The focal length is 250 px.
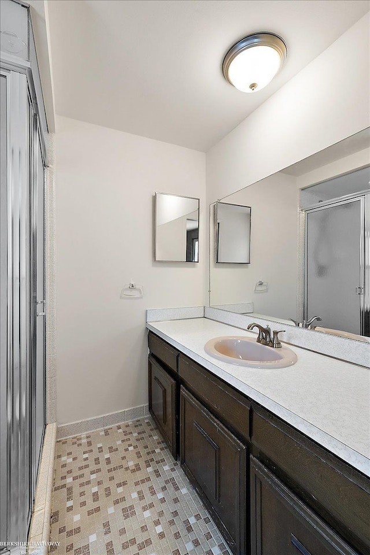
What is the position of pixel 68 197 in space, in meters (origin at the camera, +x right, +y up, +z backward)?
(-0.86, 0.59, -1.84)

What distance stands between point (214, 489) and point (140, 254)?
1.59 m

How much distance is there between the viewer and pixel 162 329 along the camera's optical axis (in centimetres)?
186

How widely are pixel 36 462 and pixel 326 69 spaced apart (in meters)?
2.48

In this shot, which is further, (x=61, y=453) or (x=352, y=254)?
(x=61, y=453)

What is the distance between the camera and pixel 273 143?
1601 millimetres

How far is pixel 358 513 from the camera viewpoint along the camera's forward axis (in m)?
0.59

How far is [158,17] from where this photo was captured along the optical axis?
3.65ft

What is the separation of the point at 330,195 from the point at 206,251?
123cm

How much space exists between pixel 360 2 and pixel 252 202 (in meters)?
1.01

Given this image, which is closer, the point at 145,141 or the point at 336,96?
the point at 336,96

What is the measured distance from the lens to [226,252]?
2.14 meters

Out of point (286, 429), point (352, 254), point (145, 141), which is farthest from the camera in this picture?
point (145, 141)

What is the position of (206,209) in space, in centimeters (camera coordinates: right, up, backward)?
(21, 65, -237)

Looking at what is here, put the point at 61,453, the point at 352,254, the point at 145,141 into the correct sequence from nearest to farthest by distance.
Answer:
the point at 352,254 → the point at 61,453 → the point at 145,141

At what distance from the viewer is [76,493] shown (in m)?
1.40

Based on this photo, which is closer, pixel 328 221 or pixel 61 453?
pixel 328 221

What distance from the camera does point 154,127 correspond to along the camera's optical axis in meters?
1.96

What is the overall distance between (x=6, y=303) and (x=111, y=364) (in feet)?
4.41

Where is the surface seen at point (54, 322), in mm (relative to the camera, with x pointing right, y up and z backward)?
(-946, -329, -1808)

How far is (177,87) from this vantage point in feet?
5.02

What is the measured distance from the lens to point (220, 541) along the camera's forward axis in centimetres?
115

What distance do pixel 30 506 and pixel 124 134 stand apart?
236cm
